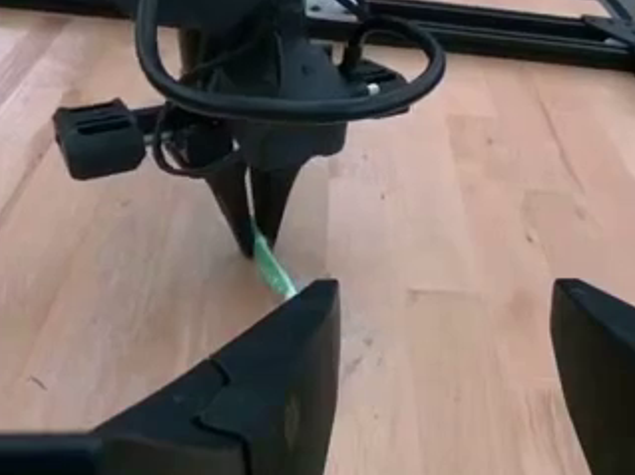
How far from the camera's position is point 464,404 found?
31.5 cm

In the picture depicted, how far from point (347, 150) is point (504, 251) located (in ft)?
0.451

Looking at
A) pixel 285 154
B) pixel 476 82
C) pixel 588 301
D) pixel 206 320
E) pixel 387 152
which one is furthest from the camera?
pixel 476 82

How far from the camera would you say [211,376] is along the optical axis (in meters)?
0.072

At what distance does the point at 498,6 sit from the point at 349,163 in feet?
1.099

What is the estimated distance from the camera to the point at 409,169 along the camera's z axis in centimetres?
45.3

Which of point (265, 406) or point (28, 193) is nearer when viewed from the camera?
point (265, 406)

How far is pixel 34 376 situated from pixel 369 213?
208 mm

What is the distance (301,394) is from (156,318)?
0.278 meters

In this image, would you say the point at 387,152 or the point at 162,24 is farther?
the point at 387,152

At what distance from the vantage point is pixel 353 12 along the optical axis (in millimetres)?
551

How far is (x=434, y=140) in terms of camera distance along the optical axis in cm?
48.3

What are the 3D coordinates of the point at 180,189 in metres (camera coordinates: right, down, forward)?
(-0.086, -0.031, 0.419)

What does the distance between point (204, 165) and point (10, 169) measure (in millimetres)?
174

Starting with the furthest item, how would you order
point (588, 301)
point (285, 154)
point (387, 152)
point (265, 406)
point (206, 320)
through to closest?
1. point (387, 152)
2. point (206, 320)
3. point (285, 154)
4. point (588, 301)
5. point (265, 406)

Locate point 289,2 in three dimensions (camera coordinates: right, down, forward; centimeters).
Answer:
(-1.2, -10.6, 28.7)

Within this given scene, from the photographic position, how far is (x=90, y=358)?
325 mm

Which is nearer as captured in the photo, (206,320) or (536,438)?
(536,438)

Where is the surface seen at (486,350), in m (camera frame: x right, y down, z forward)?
(0.091, 0.060, 0.340)

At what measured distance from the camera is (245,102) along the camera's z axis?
9.25 inches

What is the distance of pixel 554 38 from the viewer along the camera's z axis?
0.595m

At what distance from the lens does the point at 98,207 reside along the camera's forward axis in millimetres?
402

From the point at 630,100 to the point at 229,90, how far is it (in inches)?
16.82
